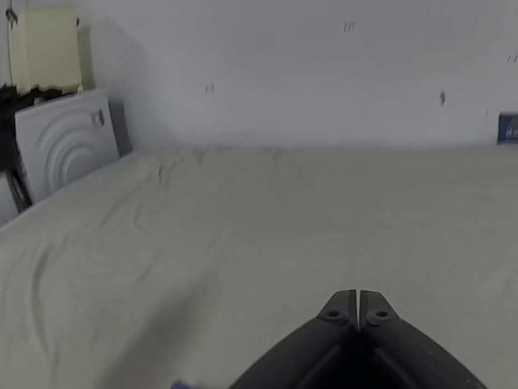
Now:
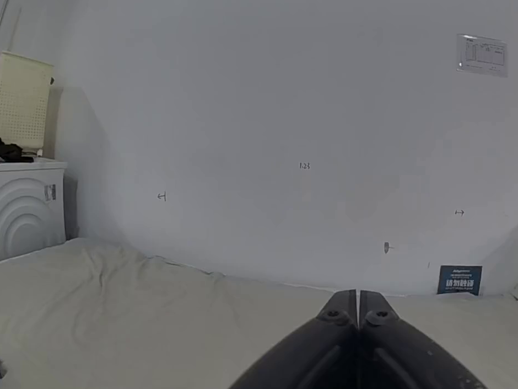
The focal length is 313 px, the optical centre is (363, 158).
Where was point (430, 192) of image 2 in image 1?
[480, 39]
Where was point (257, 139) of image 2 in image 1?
[297, 8]
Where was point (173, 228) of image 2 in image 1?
[225, 116]
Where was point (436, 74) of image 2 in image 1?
out of view
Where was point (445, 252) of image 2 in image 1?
[502, 99]
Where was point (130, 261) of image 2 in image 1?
[187, 156]
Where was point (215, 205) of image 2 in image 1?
[264, 82]
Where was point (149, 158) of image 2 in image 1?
[190, 55]
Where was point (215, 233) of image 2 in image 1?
[268, 111]
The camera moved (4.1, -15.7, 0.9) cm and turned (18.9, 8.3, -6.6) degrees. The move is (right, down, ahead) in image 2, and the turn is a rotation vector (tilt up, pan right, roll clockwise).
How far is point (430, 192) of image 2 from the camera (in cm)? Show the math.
Same point in image 1: (480, 39)
Lens distortion: too large to triangulate
Depth ≈ 118.2 cm
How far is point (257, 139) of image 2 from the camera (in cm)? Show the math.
Same point in image 1: (297, 8)
Lens distortion: too large to triangulate
Depth ≈ 119.0 cm
